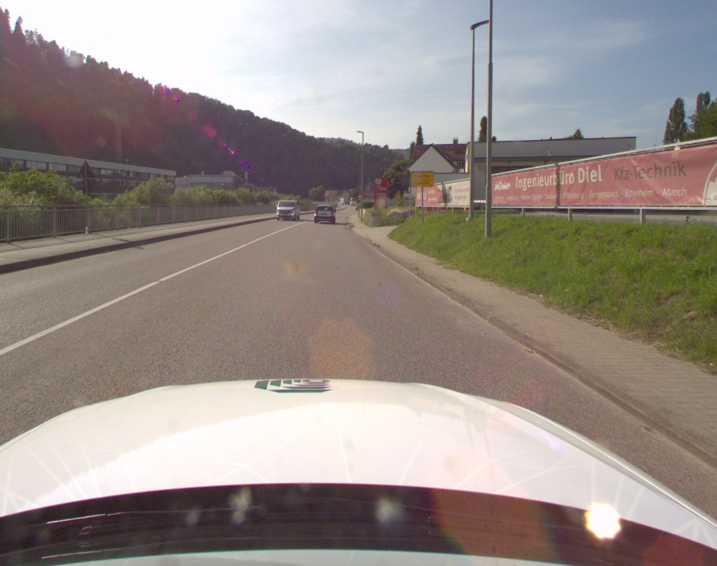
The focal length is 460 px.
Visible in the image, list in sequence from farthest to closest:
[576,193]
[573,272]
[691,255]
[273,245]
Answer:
1. [273,245]
2. [576,193]
3. [573,272]
4. [691,255]

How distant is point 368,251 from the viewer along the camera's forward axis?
15384mm

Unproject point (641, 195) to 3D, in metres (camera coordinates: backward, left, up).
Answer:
(-8.45, -4.67, 1.52)

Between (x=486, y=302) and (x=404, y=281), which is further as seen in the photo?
(x=404, y=281)

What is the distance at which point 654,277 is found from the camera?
625 centimetres

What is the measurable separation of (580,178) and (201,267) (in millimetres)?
8297

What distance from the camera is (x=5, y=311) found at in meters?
5.65

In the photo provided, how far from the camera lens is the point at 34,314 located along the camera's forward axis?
5585 millimetres

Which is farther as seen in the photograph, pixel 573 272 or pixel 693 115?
pixel 693 115

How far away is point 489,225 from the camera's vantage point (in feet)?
38.8

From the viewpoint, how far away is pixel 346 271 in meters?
10.4

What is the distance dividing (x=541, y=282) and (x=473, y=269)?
2.46 meters

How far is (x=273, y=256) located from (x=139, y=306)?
6.91m

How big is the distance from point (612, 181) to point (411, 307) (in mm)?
4960

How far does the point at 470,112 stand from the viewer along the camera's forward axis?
1469 cm

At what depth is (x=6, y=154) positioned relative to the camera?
221ft

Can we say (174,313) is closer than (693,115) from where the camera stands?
Yes

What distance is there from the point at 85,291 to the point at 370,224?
2628 centimetres

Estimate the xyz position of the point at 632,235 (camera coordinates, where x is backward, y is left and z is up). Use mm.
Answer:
(-7697, -4067, 777)

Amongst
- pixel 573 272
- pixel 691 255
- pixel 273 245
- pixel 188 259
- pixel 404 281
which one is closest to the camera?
pixel 691 255

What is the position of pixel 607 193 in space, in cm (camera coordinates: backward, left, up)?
(-931, -458, 172)

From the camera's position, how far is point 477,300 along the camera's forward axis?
7294mm

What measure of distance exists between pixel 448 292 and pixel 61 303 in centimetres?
614
